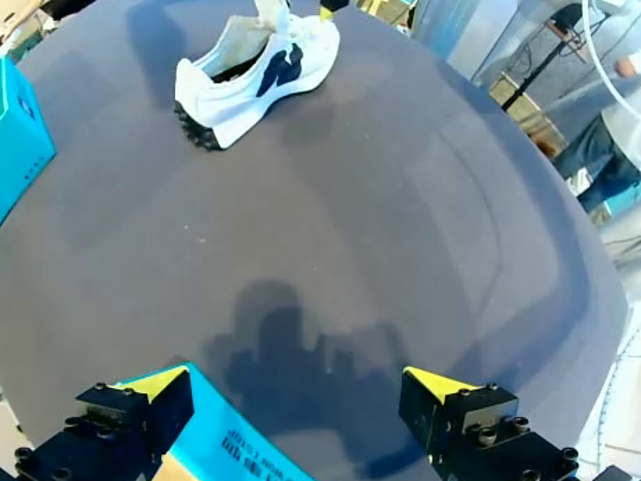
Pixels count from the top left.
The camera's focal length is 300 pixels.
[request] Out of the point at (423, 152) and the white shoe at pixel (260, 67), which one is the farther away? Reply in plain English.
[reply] The point at (423, 152) is more distant.
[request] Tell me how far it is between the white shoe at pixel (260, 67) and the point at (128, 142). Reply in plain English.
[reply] The distance is about 21.8 cm.
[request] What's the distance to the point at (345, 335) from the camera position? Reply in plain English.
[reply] Looks like 30.2 cm.
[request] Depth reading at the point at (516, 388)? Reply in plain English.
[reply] 30.5 cm.
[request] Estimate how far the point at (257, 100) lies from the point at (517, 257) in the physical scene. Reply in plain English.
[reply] 41.5 cm or so.
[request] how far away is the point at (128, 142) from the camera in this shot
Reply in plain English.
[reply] I'd say 34.1 cm.
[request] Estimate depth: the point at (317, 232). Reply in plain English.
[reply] Around 33.1 cm.
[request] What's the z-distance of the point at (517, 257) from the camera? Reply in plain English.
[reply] 35.8 cm or so.
